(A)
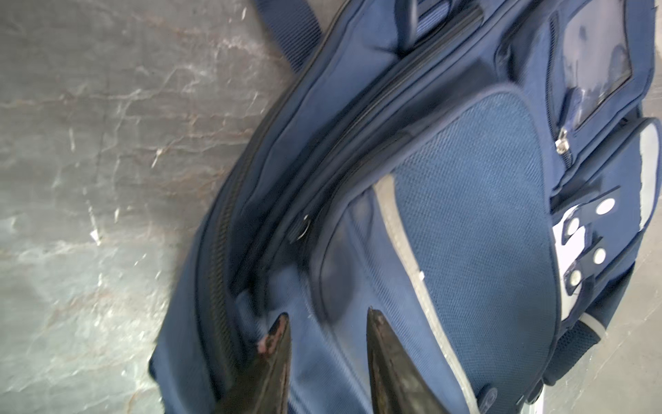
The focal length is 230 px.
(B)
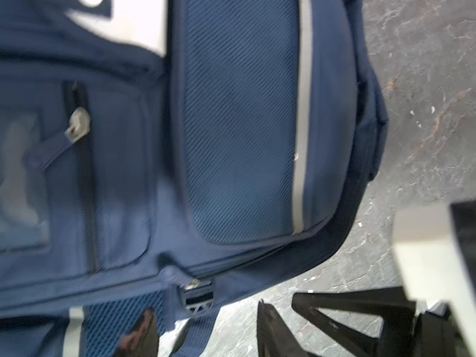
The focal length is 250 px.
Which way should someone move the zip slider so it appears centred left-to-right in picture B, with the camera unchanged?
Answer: right
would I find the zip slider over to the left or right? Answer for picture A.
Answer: right
